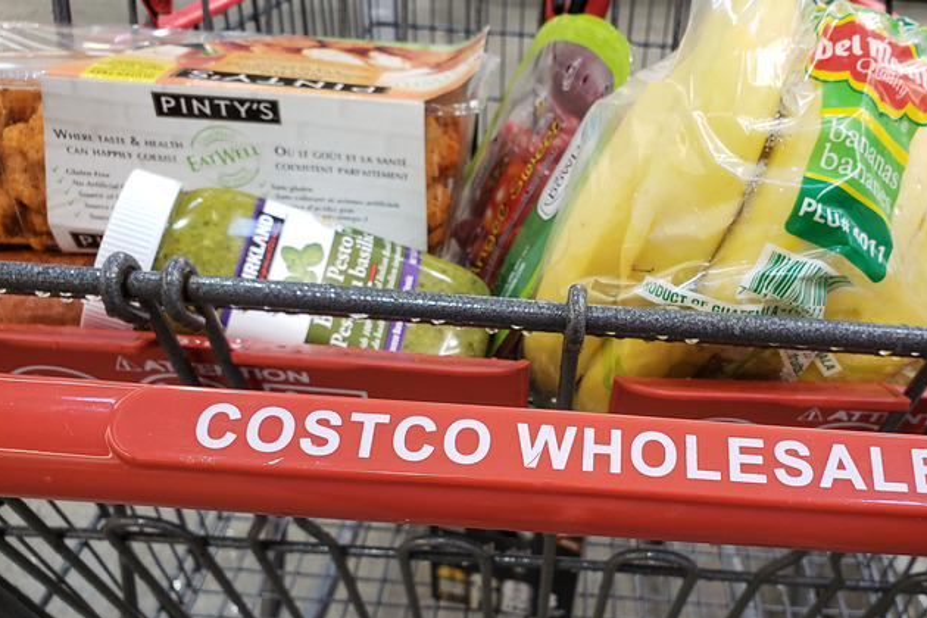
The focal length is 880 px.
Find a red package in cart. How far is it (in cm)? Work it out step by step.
Position in the image: (531, 150)
Edges: (478, 274), (590, 18)
Size in the image = √((590 - 478)² + (274 - 18)²) = 279 px
Actual size ≈ 14.9 cm
Depth = focal length × actual size / size in the image = 880 × 14.9 / 279 = 47.0 cm
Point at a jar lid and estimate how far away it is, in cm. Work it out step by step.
Position in the image: (134, 231)
Edges: (94, 327), (158, 175)
Size in the image = √((158 - 94)² + (327 - 175)²) = 165 px
Actual size ≈ 6.8 cm
Depth = focal length × actual size / size in the image = 880 × 6.8 / 165 = 36.3 cm
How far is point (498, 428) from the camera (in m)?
0.290
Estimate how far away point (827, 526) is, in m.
0.287
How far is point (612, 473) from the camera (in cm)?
28.5
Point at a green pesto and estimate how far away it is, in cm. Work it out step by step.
Position in the image: (230, 230)
Edges: (171, 215), (486, 330)
Size in the image = √((486 - 171)² + (330 - 215)²) = 335 px
Actual size ≈ 14.7 cm
Depth = focal length × actual size / size in the image = 880 × 14.7 / 335 = 38.6 cm
